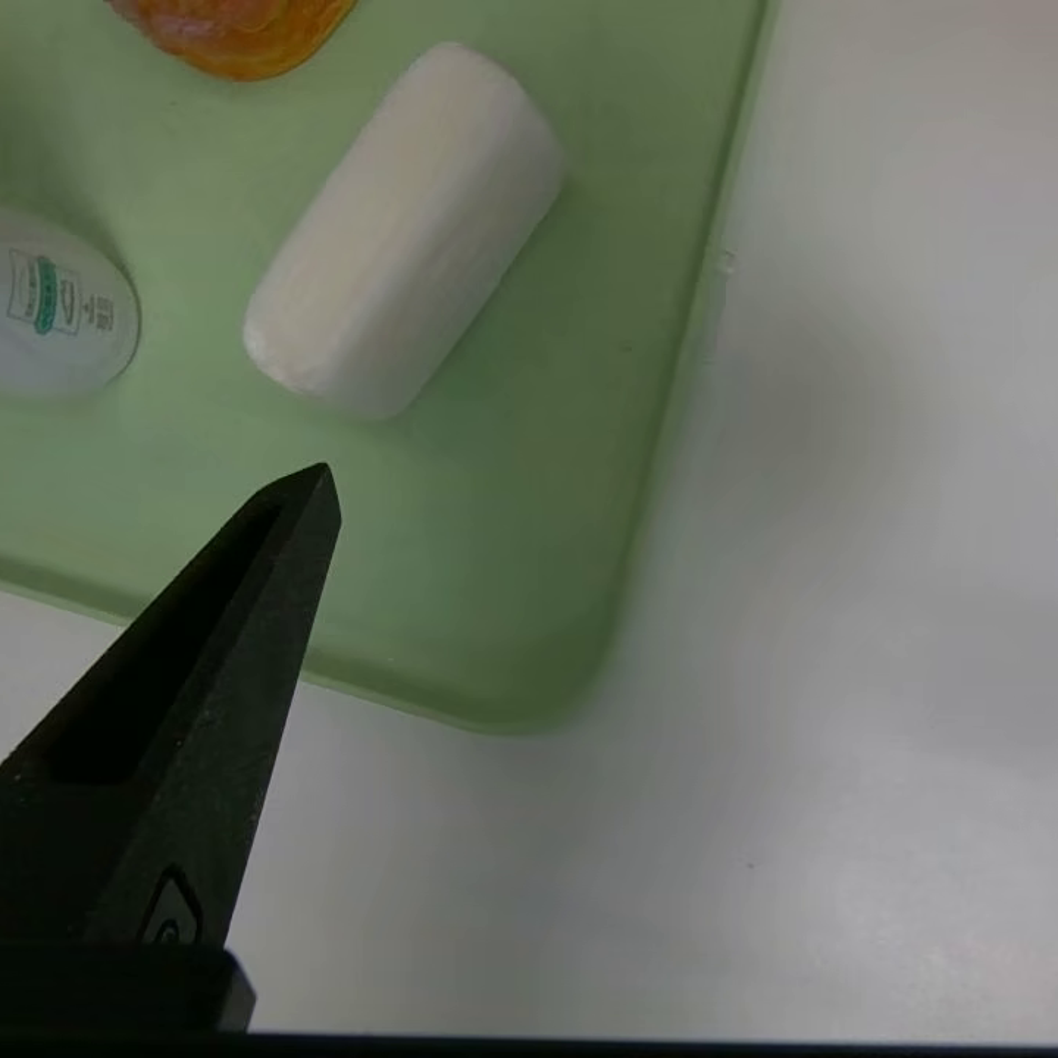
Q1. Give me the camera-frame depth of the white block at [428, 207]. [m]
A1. 0.206 m

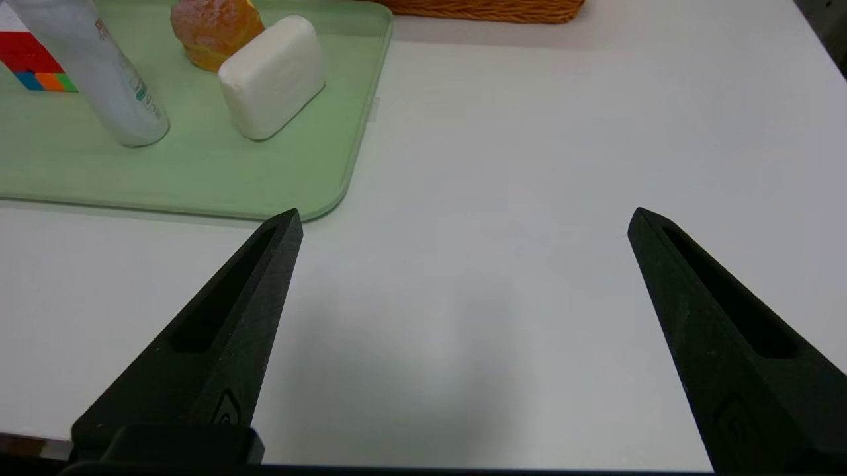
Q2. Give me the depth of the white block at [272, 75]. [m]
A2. 0.306 m

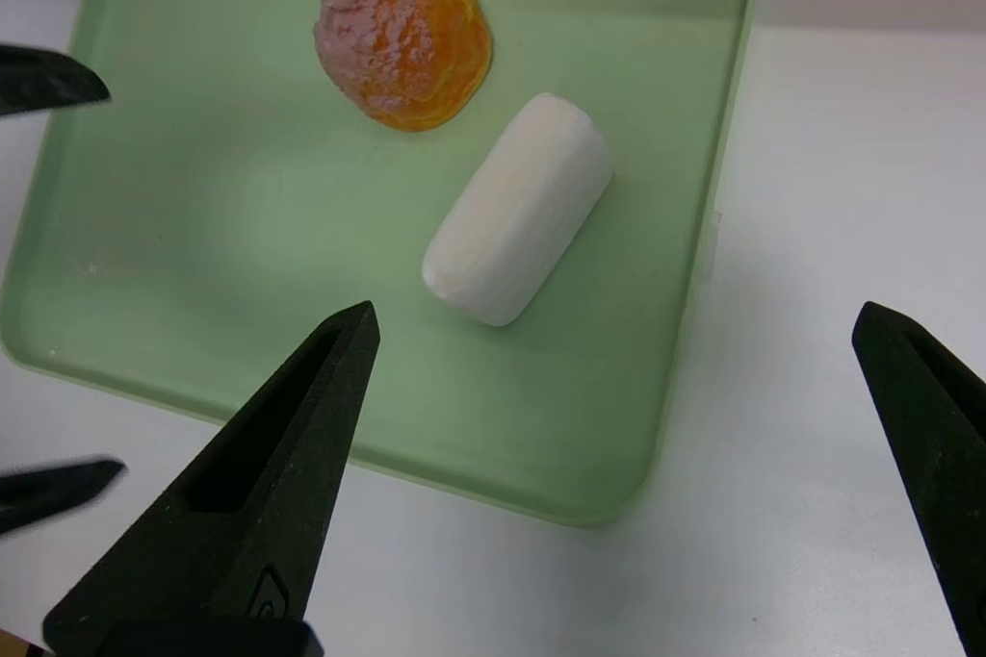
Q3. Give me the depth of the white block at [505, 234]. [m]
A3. 0.223 m

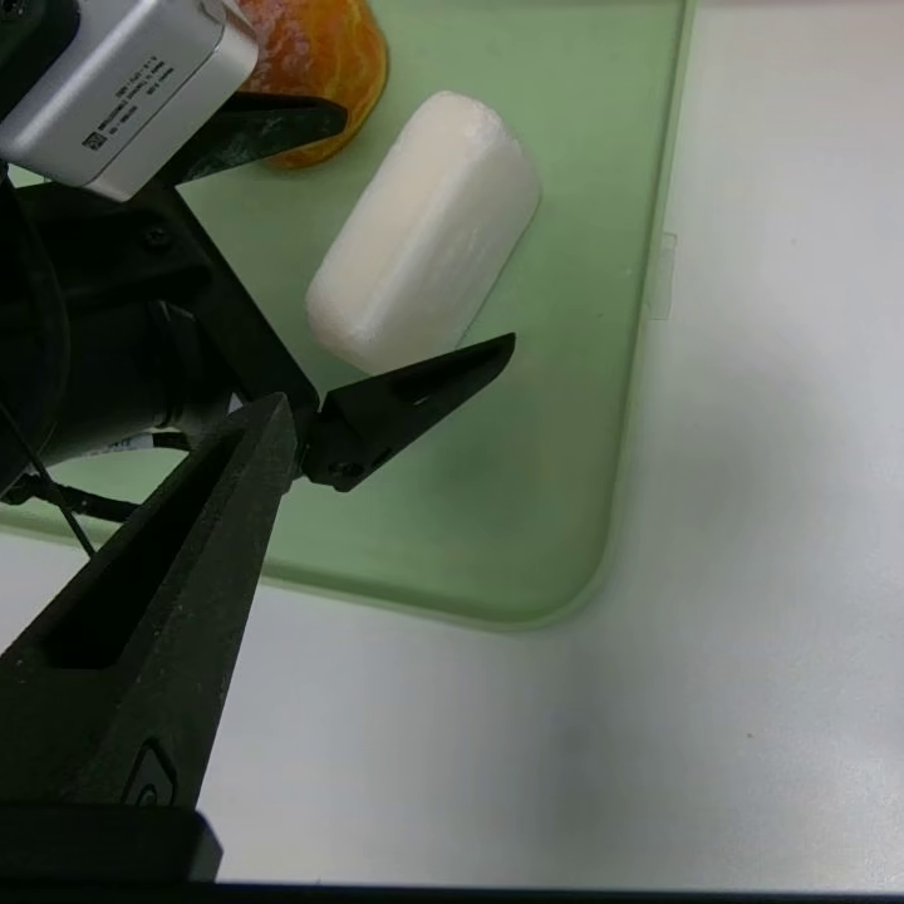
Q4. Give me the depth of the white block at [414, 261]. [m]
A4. 0.237 m

